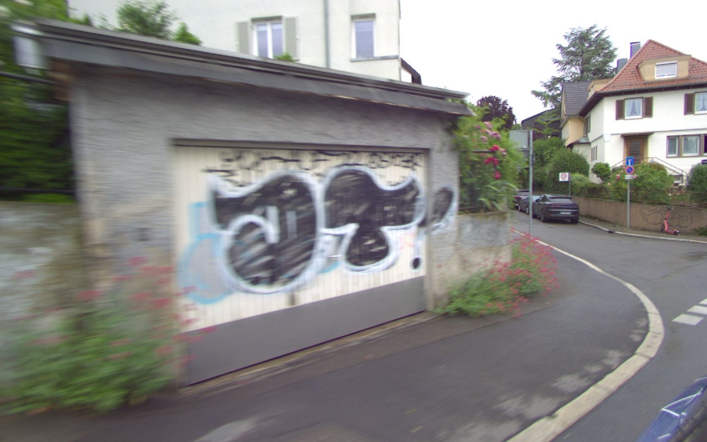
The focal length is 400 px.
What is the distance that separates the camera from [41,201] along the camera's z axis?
306 centimetres

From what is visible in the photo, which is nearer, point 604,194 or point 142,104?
point 142,104

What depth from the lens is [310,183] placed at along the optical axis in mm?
4458

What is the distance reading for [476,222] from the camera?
20.5 ft

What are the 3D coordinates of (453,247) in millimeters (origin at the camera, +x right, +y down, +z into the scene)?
(1480, 373, 5928)

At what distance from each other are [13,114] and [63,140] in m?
0.35

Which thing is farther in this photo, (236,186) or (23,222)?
(236,186)

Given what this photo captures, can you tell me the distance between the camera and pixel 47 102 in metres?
3.28

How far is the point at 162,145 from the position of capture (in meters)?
3.37

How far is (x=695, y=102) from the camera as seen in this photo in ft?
89.4

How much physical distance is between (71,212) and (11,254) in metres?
0.47

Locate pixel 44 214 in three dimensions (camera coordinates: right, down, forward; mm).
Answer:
(-2332, -48, 3024)

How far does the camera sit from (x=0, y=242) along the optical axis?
2851mm

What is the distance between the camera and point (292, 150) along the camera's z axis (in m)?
4.28

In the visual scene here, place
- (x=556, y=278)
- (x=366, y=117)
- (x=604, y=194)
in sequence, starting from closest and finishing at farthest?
(x=366, y=117), (x=556, y=278), (x=604, y=194)

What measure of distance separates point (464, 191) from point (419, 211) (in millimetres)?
1373

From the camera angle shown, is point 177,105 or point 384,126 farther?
point 384,126

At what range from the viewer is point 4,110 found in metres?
3.46

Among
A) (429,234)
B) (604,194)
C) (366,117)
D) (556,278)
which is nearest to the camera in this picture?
(366,117)

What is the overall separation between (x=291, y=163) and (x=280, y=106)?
606mm

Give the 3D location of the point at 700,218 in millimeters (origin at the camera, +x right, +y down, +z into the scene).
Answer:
(16013, -108, 18542)

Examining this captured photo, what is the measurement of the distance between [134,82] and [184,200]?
3.35 ft

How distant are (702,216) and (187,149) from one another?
2299cm
